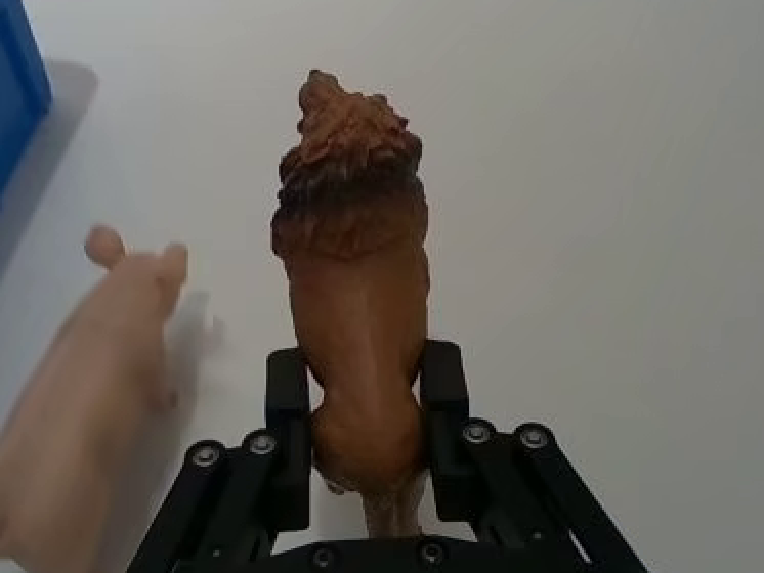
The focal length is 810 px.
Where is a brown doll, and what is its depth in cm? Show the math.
Location: (349, 258)
Endpoints: (350, 91), (350, 490)
Span in pixels = 490 - 91 = 399 px
Actual span ≈ 8.0 cm
Distance = focal length · actual span / span in pixels = 810 · 8.0 / 399 = 16.2 cm
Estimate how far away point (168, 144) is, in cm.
30.4
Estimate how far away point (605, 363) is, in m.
0.243
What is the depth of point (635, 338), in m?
0.249
